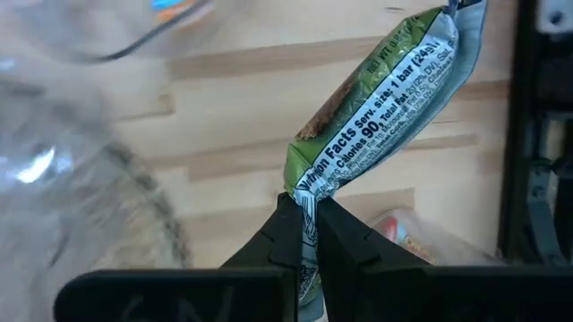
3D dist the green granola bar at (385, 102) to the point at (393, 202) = 19.9 centimetres
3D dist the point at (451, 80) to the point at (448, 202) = 21.5 centimetres
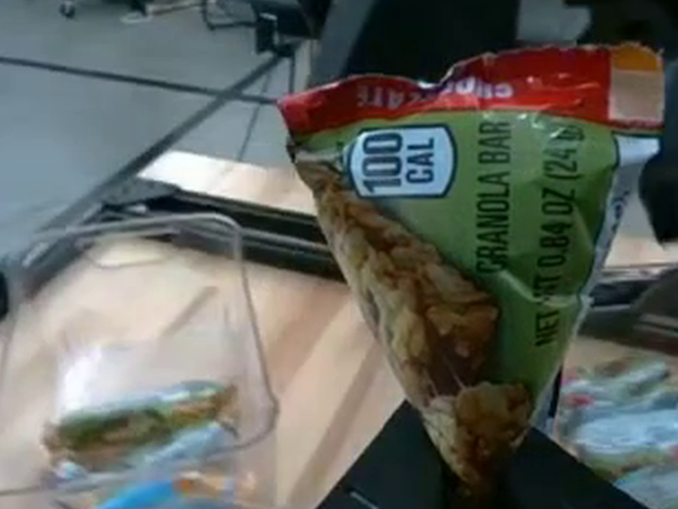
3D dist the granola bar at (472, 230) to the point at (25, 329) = 60.3 centimetres
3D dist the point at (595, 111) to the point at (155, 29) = 414.3 centimetres
